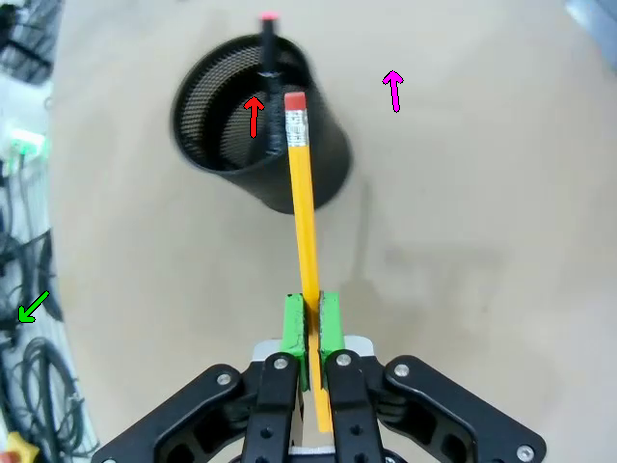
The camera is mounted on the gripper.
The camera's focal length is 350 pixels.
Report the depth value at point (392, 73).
Estimated at 9.5in.
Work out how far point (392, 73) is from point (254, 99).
They're about 4.2in apart.
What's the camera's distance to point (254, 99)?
Its depth is about 8.6in.
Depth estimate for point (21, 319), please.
19.9in or so.
